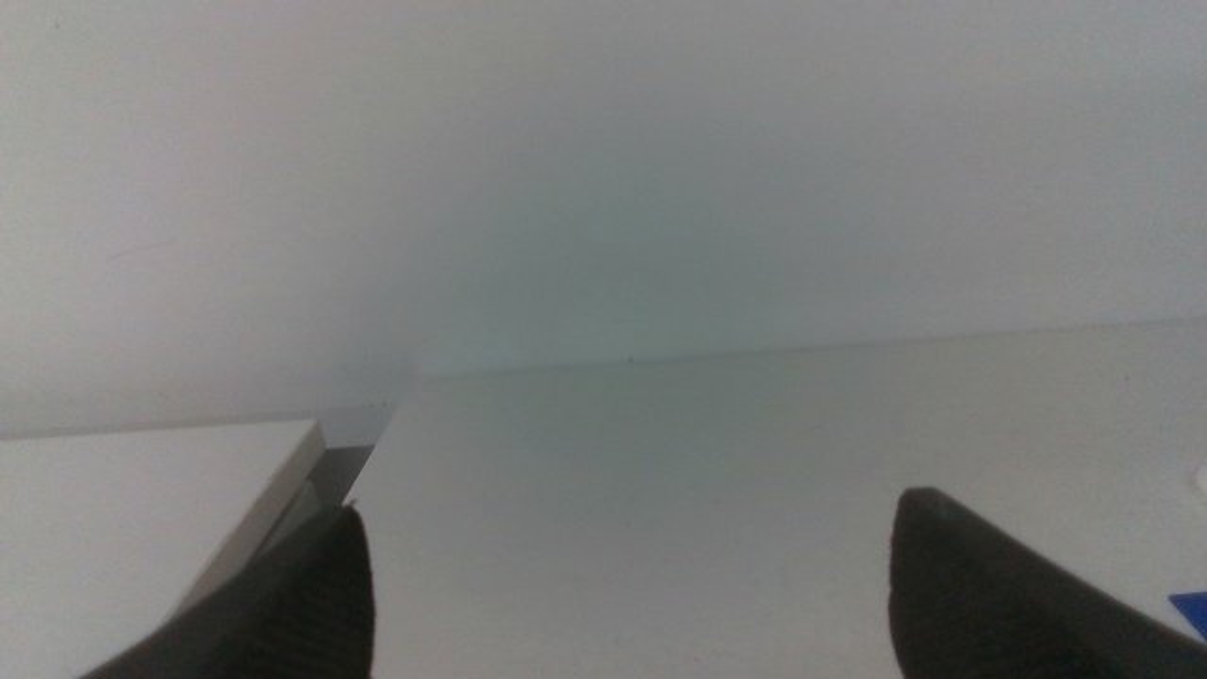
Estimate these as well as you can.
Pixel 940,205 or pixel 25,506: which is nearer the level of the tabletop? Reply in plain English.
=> The one that's lower is pixel 25,506.
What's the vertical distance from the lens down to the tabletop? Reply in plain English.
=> The camera is 27 centimeters above the tabletop.
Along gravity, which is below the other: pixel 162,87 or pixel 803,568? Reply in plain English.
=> The one that's lower is pixel 803,568.
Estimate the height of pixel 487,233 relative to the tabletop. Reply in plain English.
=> Relative to the tabletop, the height of pixel 487,233 is 11 centimeters.
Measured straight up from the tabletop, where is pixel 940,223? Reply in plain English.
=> Measured up from the tabletop, pixel 940,223 is at 9 centimeters.
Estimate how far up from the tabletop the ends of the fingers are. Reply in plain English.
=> The fingertips are 20 centimeters off the tabletop.
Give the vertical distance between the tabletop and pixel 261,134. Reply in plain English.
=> Pixel 261,134 is 20 centimeters above the tabletop.
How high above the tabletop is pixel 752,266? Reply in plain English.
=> Pixel 752,266 is 7 centimeters above the tabletop.
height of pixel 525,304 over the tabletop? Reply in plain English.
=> Relative to the tabletop, the height of pixel 525,304 is 6 centimeters.
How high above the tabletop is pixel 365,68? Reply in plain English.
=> Pixel 365,68 is 24 centimeters above the tabletop.
